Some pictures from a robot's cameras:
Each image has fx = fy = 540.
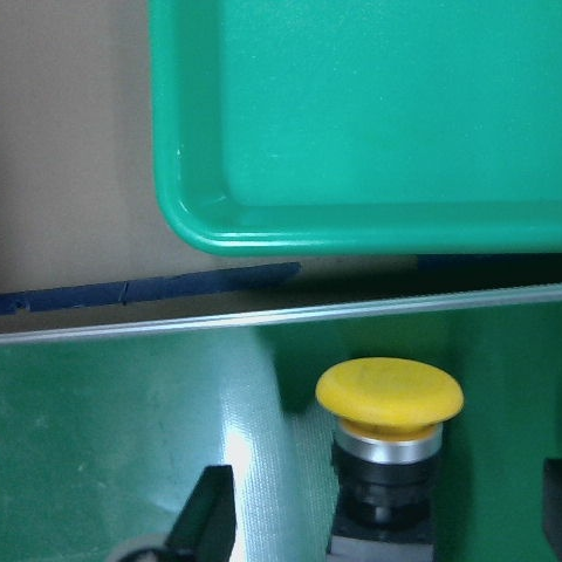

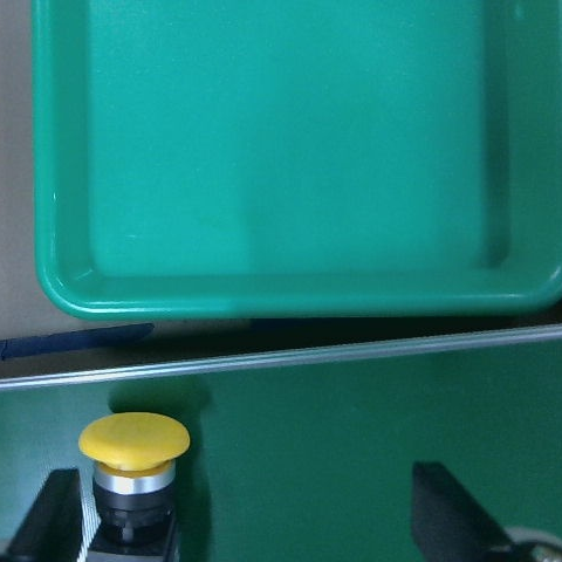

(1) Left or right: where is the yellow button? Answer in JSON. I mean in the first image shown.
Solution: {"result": "right"}
